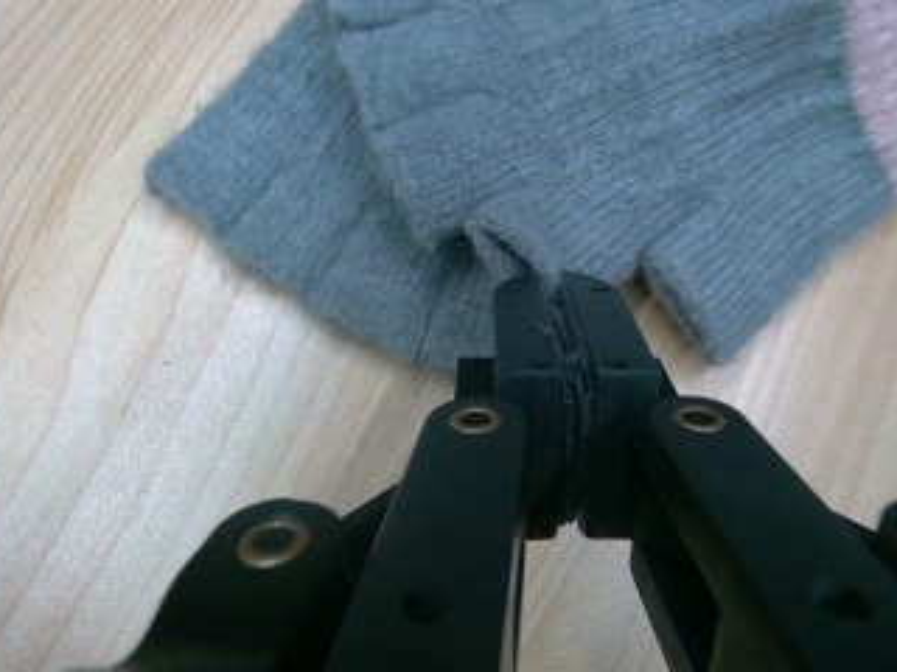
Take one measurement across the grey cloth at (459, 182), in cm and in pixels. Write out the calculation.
True size ~ 16.0 cm
Endpoints: (149, 182), (887, 182)
Size in pixels = 887 - 149 = 738 px
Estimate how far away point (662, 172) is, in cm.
12.6
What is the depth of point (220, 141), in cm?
12.9
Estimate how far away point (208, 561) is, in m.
0.058
